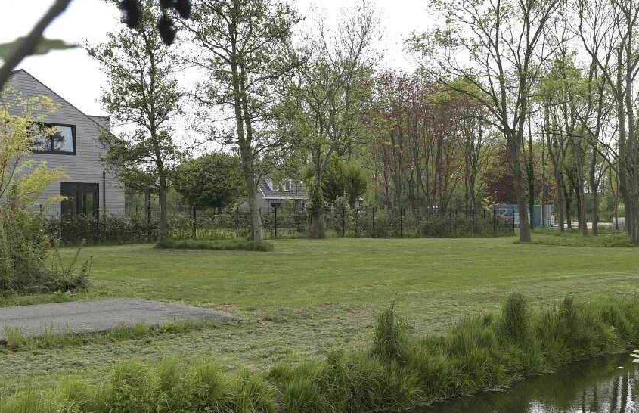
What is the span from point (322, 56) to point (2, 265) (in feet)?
88.5

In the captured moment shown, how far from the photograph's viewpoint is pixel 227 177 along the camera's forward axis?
93.4 ft

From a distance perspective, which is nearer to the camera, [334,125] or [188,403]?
[188,403]

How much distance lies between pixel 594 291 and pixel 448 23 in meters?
19.6

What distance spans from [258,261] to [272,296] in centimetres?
810

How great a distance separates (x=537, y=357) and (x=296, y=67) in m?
19.1

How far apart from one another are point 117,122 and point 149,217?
21.9ft

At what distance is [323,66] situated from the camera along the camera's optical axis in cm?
3724

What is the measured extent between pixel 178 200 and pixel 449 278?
34452 mm

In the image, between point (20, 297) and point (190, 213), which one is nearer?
point (20, 297)

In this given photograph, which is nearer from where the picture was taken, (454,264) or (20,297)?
(20,297)

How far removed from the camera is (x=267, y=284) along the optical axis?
49.0ft

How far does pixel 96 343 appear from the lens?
8712 mm

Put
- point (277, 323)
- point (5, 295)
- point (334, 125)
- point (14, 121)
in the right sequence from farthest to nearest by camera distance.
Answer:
point (334, 125)
point (14, 121)
point (5, 295)
point (277, 323)

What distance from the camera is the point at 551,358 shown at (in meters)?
9.73

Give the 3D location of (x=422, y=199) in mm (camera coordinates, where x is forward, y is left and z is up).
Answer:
(52645, -7196, 477)

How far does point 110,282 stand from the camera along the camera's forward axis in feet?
49.3

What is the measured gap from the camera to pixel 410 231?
41.1 m

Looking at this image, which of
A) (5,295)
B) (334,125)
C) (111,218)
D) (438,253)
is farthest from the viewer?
(334,125)

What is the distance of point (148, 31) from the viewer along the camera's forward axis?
25.0m

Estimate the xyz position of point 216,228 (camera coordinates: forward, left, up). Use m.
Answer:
(33.32, 4.42, -0.97)

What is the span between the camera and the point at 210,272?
1753 centimetres

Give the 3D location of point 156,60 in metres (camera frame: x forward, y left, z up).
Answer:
(26.54, 5.45, 4.88)
